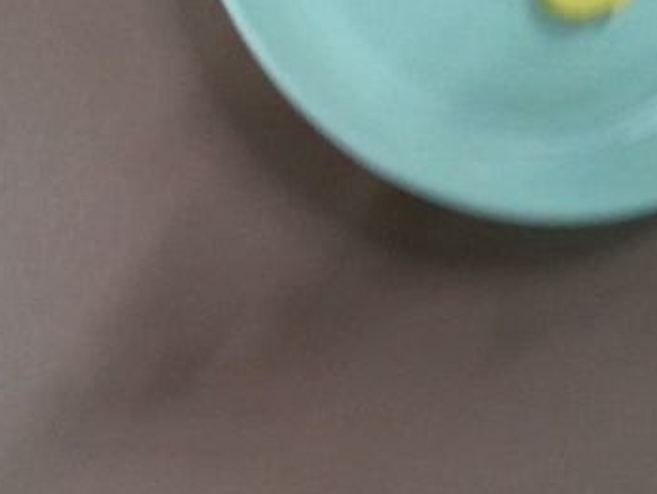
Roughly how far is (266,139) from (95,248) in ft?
0.192

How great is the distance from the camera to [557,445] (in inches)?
9.37

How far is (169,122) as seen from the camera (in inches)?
8.11

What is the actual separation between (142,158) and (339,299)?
7.1 cm

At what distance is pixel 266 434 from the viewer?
22.2 cm

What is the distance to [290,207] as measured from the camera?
0.215 metres

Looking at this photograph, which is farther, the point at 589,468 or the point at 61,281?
the point at 589,468

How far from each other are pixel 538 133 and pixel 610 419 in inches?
3.73

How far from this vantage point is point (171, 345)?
8.41 inches

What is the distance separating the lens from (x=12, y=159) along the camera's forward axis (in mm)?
200

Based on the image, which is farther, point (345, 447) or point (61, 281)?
point (345, 447)

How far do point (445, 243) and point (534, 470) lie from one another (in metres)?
0.079

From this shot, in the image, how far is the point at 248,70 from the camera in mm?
209

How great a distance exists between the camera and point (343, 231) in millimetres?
218

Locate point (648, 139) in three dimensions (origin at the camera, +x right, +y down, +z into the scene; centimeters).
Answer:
(9.0, -3.1, 21.9)

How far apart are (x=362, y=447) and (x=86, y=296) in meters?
0.096

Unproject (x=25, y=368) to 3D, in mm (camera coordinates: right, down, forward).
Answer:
(-89, 36, 207)

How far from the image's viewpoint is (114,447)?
8.43 inches

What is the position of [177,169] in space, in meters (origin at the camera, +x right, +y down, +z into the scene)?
(-0.044, -0.022, 0.208)
